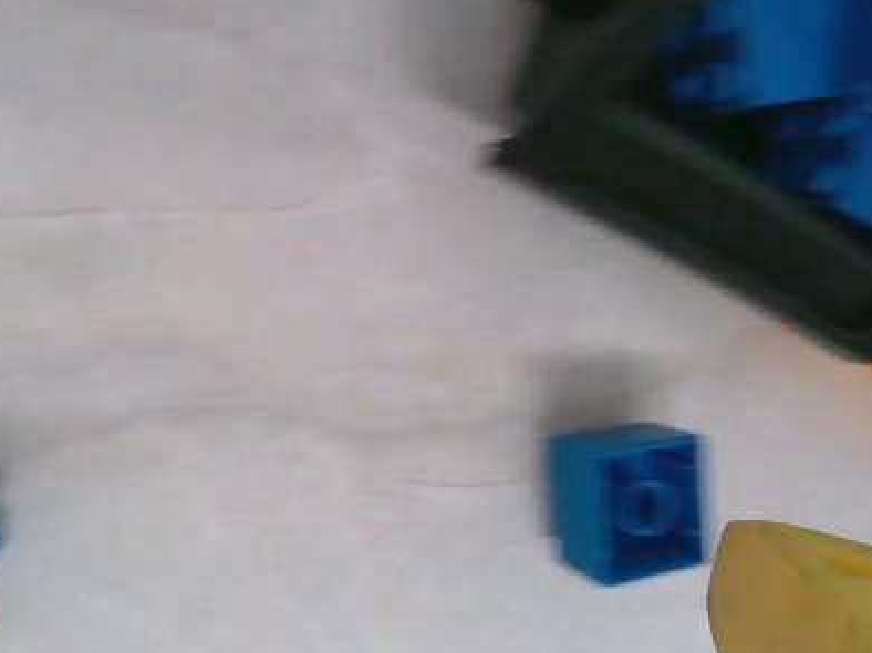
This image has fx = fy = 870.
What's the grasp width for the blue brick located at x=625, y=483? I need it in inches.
About 1.4 inches.
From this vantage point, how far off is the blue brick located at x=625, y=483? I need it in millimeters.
About 207 millimeters.
